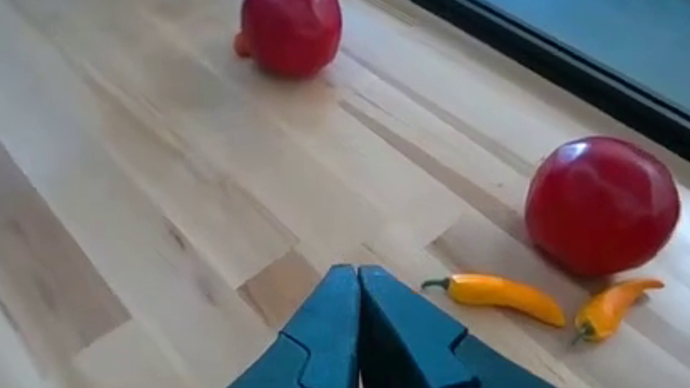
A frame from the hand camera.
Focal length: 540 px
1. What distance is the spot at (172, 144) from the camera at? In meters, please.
0.315
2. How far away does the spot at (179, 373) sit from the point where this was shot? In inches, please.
9.0
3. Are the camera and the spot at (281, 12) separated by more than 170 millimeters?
Yes
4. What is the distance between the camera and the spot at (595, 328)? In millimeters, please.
258
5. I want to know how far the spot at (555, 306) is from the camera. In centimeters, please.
26.4
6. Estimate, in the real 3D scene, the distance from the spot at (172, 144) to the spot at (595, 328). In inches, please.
9.6
